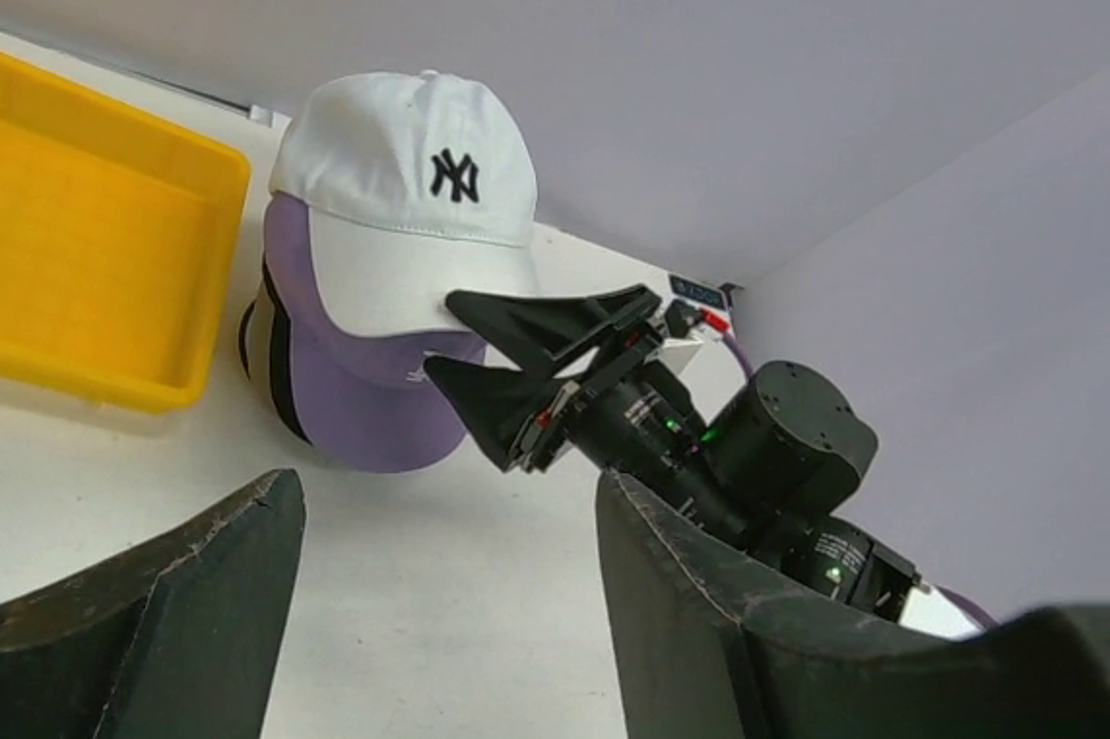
[INFO] true width of the white hat: 15 cm
[INFO] the white hat depth value: 48 cm
[INFO] true distance the yellow tray at (55, 225) to the white hat at (414, 173): 32 cm
